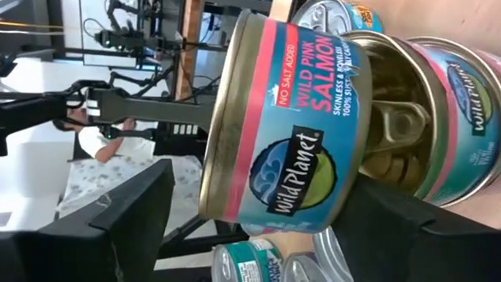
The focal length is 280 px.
how much sideways and how much vertical for the gripper to target the gold-lidded salmon tin seen at (287, 119)
Reply in plain English.
=> Needs 0.7 cm right and 3.1 cm up to point at the gold-lidded salmon tin seen at (287, 119).
